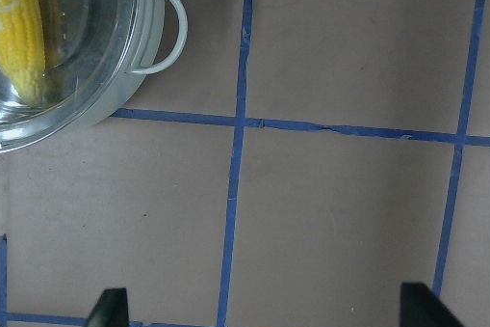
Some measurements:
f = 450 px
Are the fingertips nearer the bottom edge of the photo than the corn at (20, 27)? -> Yes.
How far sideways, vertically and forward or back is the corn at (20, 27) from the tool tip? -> It's 183 mm to the left, 121 mm up and 222 mm forward.
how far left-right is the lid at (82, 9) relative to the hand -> About 145 mm to the left.
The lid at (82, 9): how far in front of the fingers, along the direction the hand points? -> 263 mm along the approach axis.
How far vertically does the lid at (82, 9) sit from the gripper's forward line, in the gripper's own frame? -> I'd say 142 mm up.
